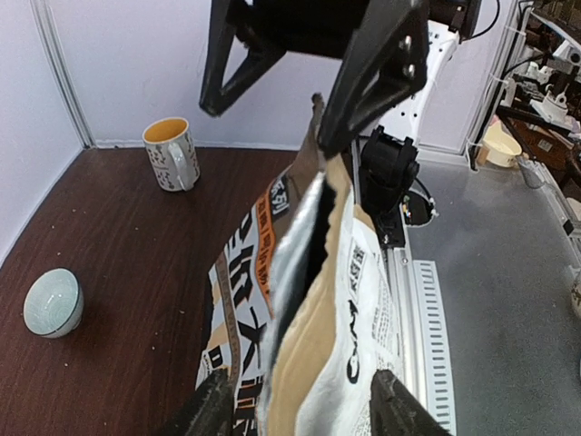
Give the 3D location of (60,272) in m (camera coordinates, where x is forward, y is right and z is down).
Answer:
(0.367, -0.364, 0.069)

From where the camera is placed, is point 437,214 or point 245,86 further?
point 437,214

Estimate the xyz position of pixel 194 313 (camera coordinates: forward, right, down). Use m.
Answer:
(0.402, -0.146, 0.121)

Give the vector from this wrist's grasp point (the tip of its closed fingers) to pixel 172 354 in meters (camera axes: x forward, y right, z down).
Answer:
(0.267, -0.169, 0.116)

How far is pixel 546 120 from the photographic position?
82.9 centimetres

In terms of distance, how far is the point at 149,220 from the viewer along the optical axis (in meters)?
0.511

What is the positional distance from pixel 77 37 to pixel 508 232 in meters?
1.038

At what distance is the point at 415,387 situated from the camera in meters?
0.335

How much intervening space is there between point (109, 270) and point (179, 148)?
0.777 feet

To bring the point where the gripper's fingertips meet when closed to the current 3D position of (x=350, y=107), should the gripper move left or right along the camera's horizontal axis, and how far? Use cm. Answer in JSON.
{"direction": "right", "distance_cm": 2.1}

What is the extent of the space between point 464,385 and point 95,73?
958mm

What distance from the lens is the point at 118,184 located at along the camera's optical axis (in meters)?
0.576

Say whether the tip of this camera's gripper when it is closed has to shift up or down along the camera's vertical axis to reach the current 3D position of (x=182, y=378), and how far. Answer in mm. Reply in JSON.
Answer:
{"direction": "down", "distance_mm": 140}

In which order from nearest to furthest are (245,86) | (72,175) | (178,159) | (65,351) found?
(245,86) → (65,351) → (178,159) → (72,175)

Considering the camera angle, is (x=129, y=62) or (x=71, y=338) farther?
(x=129, y=62)

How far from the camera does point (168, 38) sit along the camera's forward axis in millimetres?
521

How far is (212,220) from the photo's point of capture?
0.514m

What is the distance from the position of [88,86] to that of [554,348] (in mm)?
1125

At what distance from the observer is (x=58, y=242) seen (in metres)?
0.470

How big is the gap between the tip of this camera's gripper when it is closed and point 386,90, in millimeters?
140

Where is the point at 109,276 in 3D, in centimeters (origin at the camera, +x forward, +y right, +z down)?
(43.2, -31.0, 8.0)

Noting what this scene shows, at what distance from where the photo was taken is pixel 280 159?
62.8 cm

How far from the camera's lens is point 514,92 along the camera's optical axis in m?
0.838

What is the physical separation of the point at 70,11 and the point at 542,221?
3.814 ft

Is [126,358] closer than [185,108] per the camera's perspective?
Yes

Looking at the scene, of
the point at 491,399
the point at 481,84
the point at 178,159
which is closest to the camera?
the point at 491,399

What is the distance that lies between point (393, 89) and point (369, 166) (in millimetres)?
302
